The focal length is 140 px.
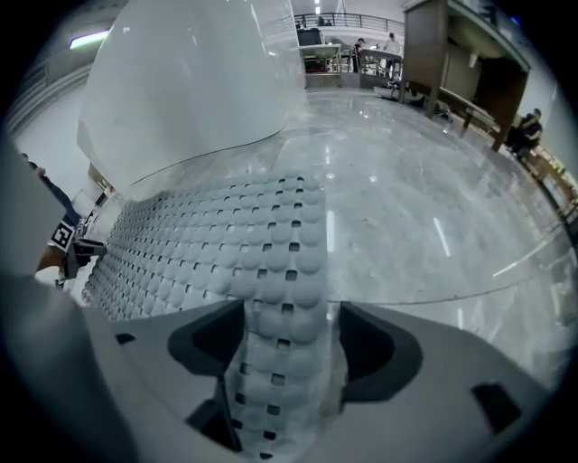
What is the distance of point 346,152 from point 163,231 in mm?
355

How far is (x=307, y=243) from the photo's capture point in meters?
0.132

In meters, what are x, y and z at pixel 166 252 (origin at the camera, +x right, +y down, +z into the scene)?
(-0.179, 0.028, 0.156)

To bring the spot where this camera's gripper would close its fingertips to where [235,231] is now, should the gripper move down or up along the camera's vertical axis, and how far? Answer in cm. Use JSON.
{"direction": "up", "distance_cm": 5.5}

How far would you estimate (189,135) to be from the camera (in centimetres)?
28.3

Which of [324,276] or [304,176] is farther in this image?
[304,176]

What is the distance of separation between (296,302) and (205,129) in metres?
0.431

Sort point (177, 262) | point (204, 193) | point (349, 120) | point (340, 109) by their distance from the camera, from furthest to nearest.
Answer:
point (340, 109) > point (349, 120) > point (204, 193) > point (177, 262)

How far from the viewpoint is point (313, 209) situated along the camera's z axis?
15.5 centimetres

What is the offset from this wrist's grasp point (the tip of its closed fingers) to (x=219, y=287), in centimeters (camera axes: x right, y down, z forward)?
(-6.2, 0.0, 1.4)

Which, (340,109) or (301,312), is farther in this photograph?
(340,109)

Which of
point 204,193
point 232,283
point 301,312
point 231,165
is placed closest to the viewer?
point 301,312

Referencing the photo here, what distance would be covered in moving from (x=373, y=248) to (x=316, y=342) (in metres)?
0.098

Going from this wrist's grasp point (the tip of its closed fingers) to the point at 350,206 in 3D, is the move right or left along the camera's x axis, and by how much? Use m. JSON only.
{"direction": "right", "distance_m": 0.077}

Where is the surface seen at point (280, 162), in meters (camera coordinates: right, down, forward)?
(-0.019, -0.127, 0.230)

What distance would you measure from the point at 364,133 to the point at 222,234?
382 millimetres

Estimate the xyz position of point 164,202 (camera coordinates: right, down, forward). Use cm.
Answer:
(-27.7, -6.8, 23.4)

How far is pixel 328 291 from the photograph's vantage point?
0.353 feet

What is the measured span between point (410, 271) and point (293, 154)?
25.7cm

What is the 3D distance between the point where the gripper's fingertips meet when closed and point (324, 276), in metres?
0.040

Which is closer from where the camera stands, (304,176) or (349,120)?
(304,176)

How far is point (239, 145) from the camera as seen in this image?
1.016 ft

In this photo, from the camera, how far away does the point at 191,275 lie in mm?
132

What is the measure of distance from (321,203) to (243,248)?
103 mm

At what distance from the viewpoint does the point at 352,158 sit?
208mm

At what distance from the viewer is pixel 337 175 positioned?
0.187 metres

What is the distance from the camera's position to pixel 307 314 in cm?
10.0
